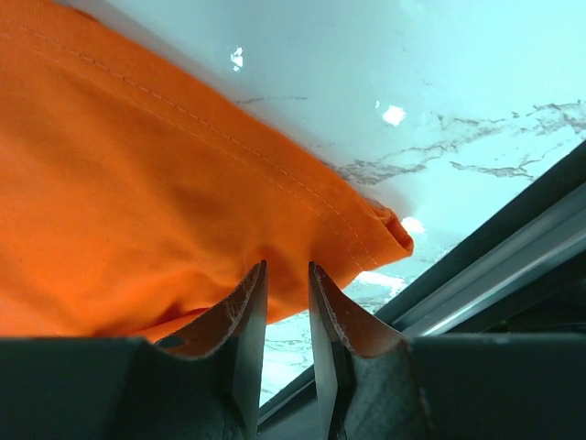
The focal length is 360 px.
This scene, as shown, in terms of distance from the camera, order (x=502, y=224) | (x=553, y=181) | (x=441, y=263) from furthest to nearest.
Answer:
(x=441, y=263) → (x=502, y=224) → (x=553, y=181)

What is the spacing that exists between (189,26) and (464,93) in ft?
0.257

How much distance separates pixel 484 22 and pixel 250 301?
96 mm

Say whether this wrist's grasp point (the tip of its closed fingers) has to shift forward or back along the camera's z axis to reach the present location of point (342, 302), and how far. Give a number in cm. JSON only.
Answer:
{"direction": "back", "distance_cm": 5.0}

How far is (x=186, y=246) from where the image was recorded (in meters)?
0.155

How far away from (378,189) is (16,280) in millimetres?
188

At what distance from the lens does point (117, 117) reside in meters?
0.115

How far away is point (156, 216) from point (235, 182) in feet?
0.126

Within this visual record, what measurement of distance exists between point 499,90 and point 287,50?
0.061 m

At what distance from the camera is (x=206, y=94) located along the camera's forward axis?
0.108m

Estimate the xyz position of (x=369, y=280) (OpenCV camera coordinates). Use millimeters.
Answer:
(39, 30, 179)

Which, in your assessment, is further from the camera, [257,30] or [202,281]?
[202,281]

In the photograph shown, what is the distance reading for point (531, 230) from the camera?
0.163m

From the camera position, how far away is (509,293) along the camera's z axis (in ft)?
0.590

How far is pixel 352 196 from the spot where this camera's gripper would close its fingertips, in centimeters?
4.2

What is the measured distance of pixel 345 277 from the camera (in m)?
0.159

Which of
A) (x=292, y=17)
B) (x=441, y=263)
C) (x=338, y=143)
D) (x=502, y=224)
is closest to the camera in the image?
(x=292, y=17)

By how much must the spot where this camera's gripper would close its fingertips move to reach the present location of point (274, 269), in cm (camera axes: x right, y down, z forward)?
(-0.6, 0.1, 1.5)

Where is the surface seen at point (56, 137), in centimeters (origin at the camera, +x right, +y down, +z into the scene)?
(-8.1, -2.9, 12.2)

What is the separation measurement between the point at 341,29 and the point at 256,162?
2.02 inches

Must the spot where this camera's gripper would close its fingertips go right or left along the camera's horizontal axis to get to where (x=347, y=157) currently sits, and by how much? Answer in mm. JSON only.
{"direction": "right", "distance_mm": 21}

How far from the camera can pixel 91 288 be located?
0.187m

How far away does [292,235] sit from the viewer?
0.149 metres

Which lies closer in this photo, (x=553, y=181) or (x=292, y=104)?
(x=292, y=104)

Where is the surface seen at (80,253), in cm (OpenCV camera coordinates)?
(-10.0, 1.5, 16.8)

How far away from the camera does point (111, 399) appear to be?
1.31 inches
